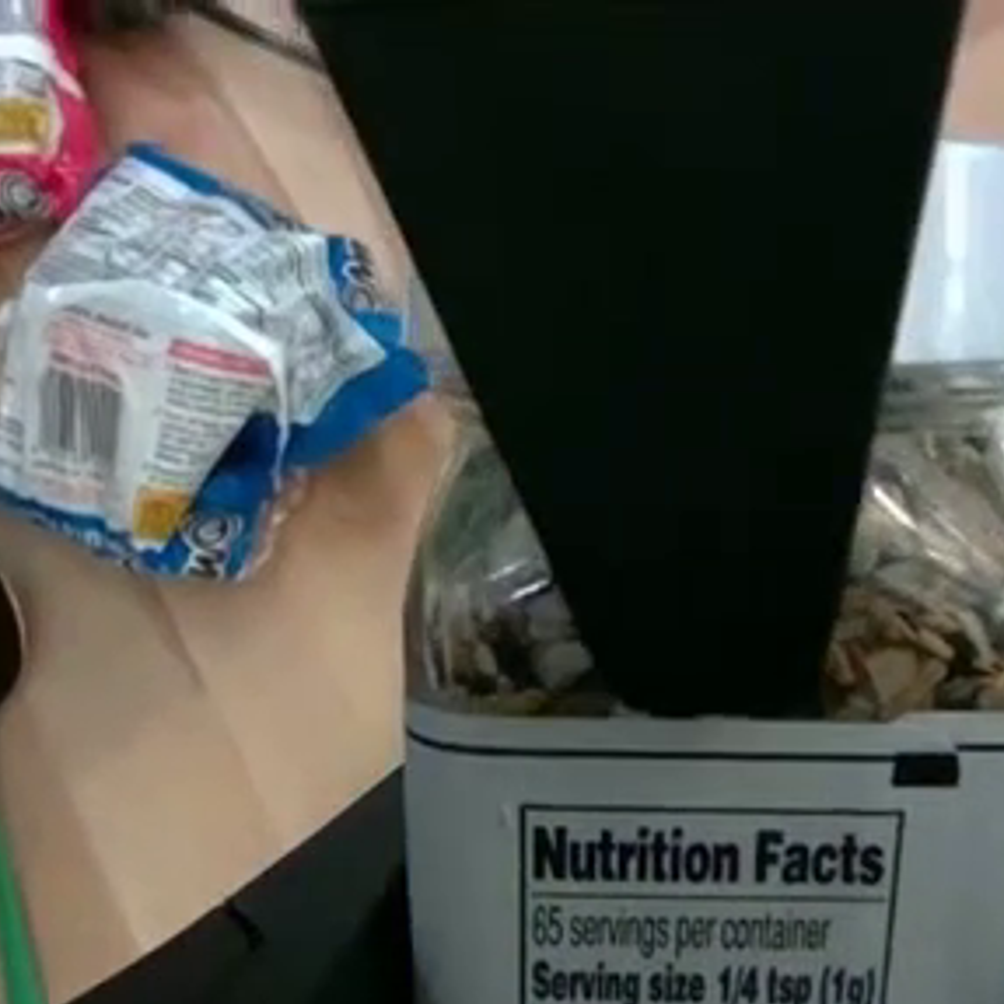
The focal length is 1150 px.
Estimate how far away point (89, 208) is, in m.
0.296
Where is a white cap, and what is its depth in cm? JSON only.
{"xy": [984, 292], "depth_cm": 6.5}
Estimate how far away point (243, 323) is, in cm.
26.5
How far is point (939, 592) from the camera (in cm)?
6.6
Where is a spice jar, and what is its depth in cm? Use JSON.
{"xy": [729, 897], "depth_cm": 6.7}
